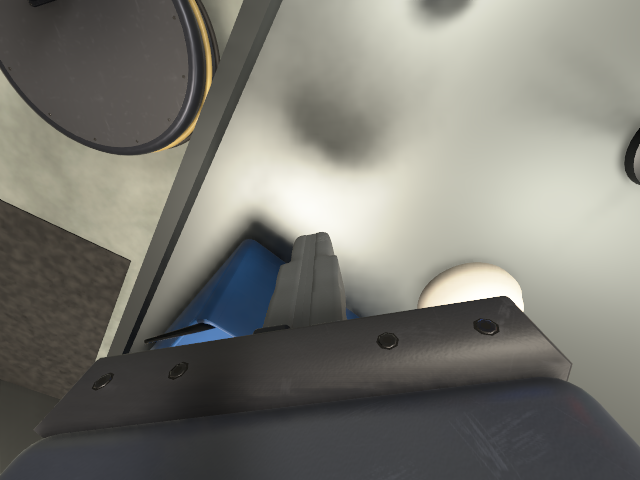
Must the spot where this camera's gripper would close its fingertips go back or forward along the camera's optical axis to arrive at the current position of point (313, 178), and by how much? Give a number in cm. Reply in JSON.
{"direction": "forward", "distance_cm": 9.1}

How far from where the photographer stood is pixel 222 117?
0.204 meters

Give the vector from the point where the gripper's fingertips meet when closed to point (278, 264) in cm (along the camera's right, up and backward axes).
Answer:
(-4.0, -2.0, -11.5)

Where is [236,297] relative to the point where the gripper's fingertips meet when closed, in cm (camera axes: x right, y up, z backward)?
(-6.0, -3.8, -4.2)

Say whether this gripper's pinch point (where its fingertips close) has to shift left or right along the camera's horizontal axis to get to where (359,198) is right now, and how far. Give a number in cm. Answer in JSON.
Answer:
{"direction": "right", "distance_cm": 4.1}

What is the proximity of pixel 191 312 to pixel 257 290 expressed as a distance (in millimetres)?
56

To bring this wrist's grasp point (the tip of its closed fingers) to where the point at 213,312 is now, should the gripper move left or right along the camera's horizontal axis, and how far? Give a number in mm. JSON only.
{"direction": "left", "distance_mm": 67}

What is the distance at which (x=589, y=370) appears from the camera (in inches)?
13.88

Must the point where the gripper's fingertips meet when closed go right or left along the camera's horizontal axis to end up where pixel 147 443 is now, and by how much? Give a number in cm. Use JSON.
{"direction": "left", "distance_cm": 2.9}

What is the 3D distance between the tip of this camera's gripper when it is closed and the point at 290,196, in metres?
0.112

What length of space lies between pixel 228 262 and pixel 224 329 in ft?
0.276

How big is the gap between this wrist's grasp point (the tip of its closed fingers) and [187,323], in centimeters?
11.0

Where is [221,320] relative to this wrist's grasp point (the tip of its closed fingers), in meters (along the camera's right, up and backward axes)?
(-0.062, -0.048, -0.018)

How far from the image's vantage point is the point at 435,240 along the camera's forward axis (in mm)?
272

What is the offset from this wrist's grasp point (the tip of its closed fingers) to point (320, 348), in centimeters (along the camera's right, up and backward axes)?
(0.3, -2.0, 9.5)

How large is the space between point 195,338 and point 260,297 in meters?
0.181

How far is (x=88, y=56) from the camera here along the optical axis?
72.6cm

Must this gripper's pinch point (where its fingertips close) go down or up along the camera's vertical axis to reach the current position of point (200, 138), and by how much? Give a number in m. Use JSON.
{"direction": "up", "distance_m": 0.085}

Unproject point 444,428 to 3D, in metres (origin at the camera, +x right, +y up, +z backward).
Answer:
(0.019, -0.029, -0.041)

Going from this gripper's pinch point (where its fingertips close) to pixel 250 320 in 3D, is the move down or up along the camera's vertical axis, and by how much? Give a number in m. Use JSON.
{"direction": "down", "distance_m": 0.053}
